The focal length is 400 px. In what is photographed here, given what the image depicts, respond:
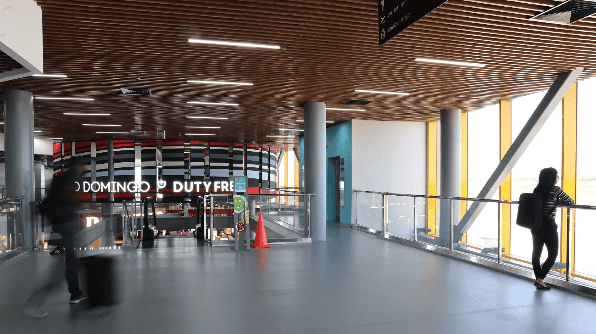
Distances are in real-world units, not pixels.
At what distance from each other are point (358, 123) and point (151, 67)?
7371mm

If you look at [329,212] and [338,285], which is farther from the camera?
[329,212]

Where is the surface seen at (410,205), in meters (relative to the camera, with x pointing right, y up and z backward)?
(2.49, -0.85, -8.84)

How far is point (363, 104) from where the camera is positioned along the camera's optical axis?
10117mm

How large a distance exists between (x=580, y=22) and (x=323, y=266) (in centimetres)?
481

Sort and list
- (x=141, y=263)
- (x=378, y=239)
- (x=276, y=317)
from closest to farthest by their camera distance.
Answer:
(x=276, y=317), (x=141, y=263), (x=378, y=239)

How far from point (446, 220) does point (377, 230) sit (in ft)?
9.51

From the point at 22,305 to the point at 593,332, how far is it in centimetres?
573

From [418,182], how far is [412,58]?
7629 millimetres

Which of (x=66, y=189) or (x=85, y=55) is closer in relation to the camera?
(x=66, y=189)

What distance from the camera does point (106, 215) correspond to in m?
9.44

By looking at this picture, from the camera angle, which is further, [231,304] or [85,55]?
[85,55]

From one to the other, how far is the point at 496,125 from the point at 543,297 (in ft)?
25.4

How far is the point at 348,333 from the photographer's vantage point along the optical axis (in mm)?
3617

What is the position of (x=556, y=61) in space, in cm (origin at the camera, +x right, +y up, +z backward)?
(425, 173, -655)

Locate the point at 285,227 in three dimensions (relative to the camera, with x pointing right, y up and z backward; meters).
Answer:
(-0.37, -1.76, -11.47)

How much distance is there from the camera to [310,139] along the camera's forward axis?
32.2ft

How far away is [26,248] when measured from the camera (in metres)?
7.42

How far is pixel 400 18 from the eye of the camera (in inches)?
129

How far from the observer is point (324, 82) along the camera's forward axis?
25.8ft

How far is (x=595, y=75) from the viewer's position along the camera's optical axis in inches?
298

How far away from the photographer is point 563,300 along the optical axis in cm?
459

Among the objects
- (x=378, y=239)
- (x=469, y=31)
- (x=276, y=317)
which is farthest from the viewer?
(x=378, y=239)
